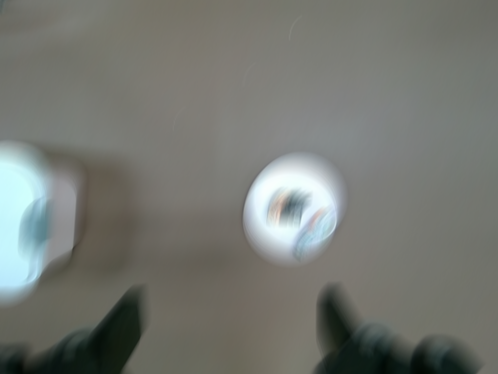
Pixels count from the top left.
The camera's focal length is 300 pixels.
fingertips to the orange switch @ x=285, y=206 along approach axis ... 17 in.
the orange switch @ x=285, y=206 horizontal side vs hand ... Right.
